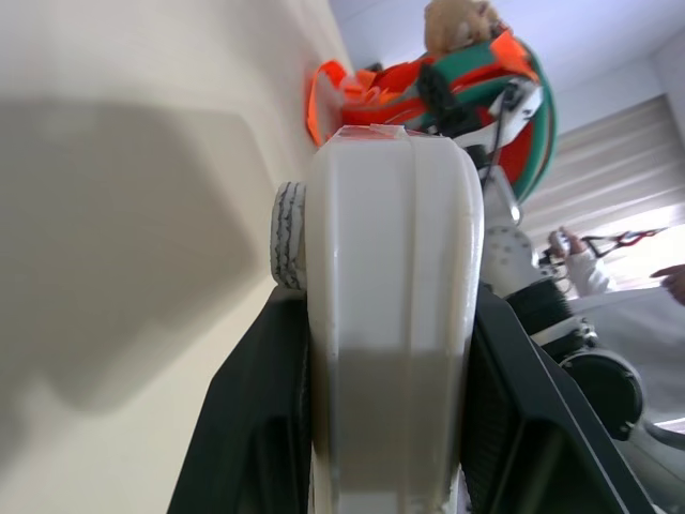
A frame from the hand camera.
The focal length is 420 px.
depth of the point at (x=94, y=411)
I'd say 5 in.
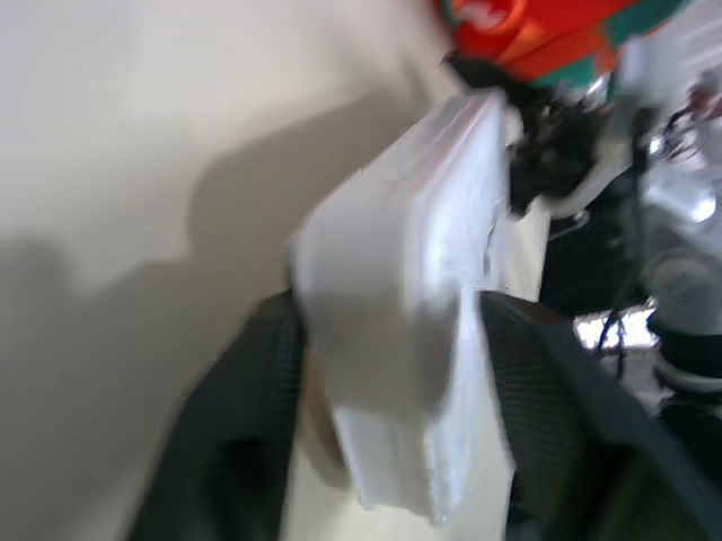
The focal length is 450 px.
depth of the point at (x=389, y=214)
I'd say 3 in.
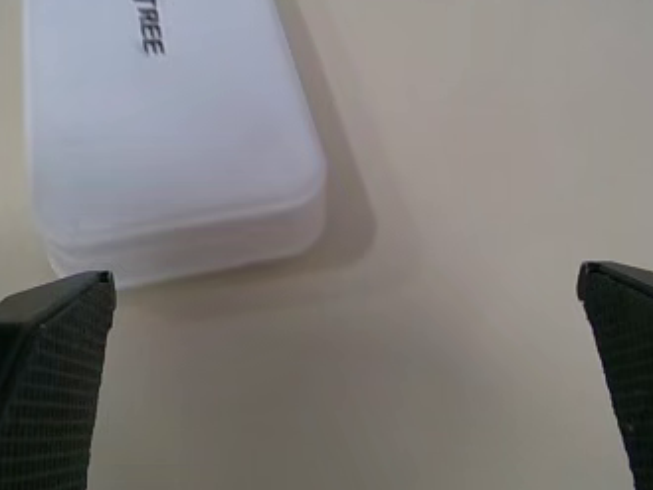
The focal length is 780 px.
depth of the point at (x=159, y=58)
I'd say 9 in.
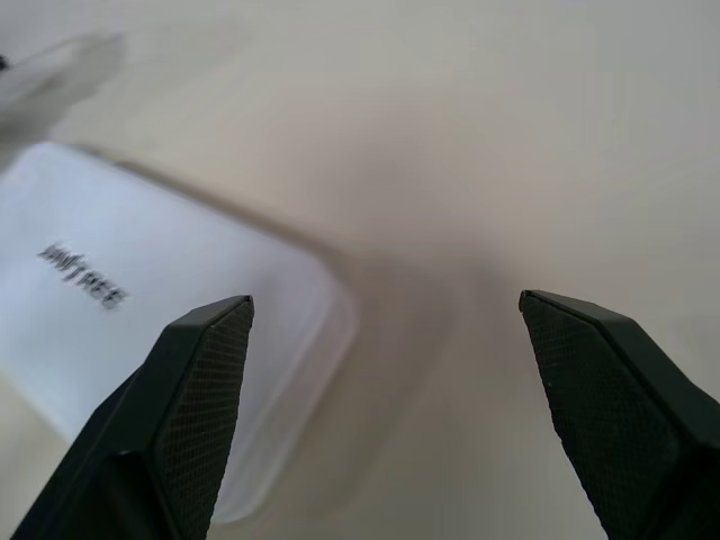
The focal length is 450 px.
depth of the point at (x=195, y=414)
I'd say 3 in.
